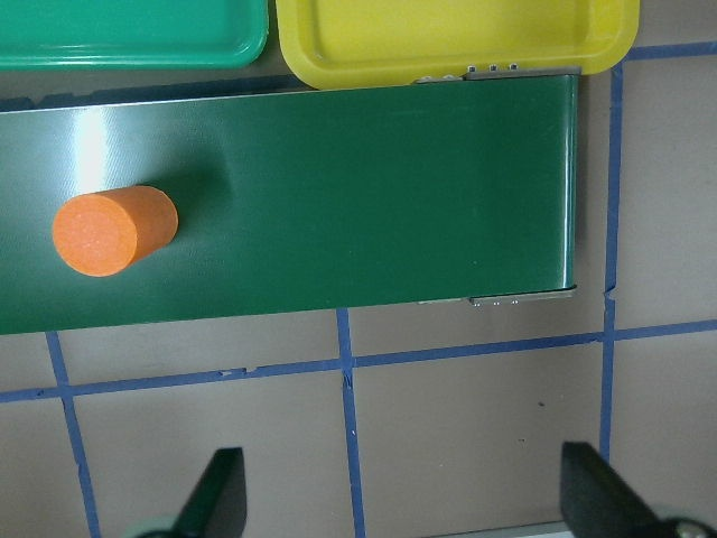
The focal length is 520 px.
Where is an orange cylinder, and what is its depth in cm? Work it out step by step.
Pixel: (105, 230)
Edges: (109, 191), (122, 269)
Apparent size = √((122 − 109)² + (269 − 191)²) = 79 px
Real size ≈ 4.3 cm
Depth = focal length × real size / apparent size = 520 × 4.3 / 79 = 28.3 cm
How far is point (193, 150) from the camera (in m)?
0.344
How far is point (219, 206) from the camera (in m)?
0.353
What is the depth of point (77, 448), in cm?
46.4
